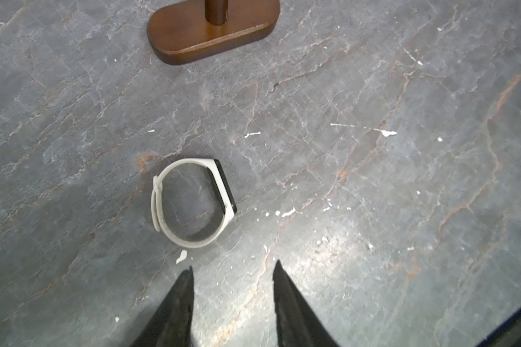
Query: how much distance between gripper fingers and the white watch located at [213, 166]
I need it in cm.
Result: 9.1 cm
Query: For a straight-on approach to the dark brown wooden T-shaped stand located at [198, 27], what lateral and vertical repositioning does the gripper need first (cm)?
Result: Left 3.0 cm, up 9.9 cm
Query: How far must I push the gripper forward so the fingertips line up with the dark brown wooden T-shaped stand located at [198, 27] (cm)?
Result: 15.9 cm
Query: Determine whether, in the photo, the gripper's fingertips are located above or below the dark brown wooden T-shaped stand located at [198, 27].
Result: Below
